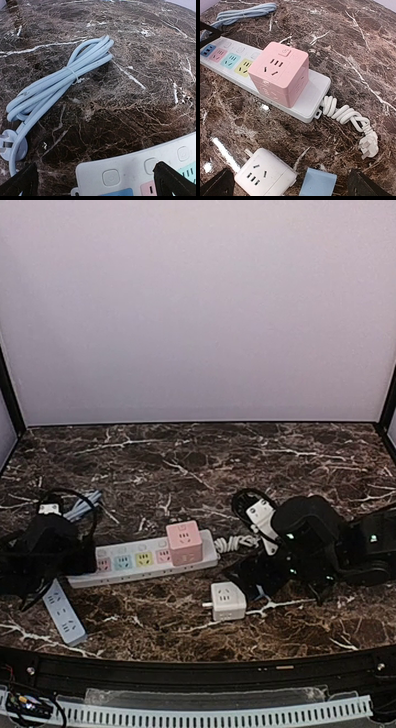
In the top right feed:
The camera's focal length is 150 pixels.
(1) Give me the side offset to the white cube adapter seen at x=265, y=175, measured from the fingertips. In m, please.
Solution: 0.030 to the left
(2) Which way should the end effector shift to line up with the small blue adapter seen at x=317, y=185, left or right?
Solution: right
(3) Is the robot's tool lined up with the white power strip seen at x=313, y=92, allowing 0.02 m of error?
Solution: no
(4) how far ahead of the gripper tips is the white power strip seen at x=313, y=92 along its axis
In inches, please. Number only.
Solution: 5.6
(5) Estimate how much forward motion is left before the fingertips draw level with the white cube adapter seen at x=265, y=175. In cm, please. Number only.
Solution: 4.0
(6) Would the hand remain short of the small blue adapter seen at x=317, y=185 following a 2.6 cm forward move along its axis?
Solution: yes
